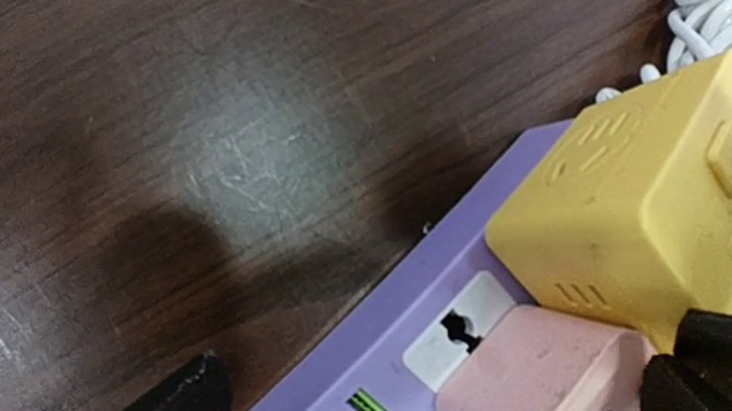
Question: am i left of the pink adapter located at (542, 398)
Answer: Yes.

